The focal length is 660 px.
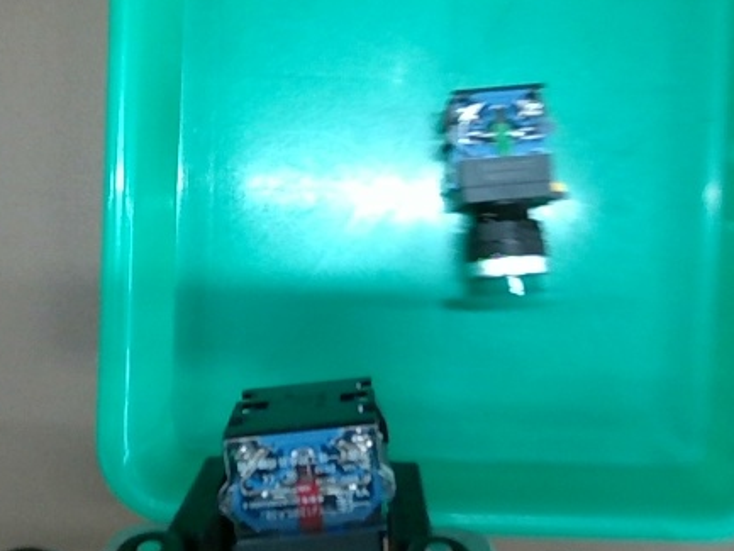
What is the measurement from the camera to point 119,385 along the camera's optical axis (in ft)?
0.772

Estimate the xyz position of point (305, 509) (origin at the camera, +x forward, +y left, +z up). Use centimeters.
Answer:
(13.8, 1.3, -4.9)

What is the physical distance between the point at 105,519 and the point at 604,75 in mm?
264

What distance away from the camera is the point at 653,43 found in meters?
0.255

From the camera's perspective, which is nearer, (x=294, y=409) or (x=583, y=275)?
(x=294, y=409)

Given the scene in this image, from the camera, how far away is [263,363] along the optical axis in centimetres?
25.8

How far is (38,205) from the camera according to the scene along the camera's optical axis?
0.839 ft

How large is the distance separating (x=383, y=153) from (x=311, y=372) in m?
0.090

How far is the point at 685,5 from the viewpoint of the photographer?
25.5cm

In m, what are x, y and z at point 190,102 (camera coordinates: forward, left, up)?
(0.255, 0.069, 0.068)

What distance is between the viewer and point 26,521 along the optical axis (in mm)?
261

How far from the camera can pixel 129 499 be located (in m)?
0.235

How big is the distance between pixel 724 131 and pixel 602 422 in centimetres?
12.4

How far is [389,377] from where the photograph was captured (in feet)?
0.851

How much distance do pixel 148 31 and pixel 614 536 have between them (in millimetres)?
252

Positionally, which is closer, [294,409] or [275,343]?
[294,409]

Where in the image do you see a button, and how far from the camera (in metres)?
(307, 504), 0.137 metres

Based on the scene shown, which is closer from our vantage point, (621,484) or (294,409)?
(294,409)
